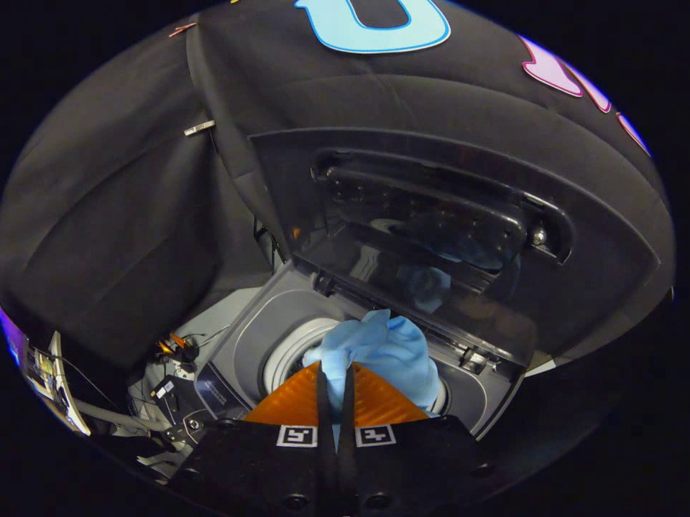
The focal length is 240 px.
By my estimate, the grey top-loading washing machine at [246, 338] is 28.7 cm from the camera.
The distance from the camera to the spot at [167, 206] is 64.3 cm.
The estimated depth of the small orange clamp at [178, 340] from the camera is 95.9 cm.
Weighing the spot at [234, 205] against the spot at [447, 117] for camera distance, the nearer is the spot at [447, 117].
Of the spot at [159, 365] and the spot at [276, 317], the one nearer the lens is the spot at [276, 317].
As the crow flies, the grey top-loading washing machine at [246, 338] to the small orange clamp at [178, 340] is 107.9 cm.
The camera is separated from the spot at [314, 268] by 30.2 cm.
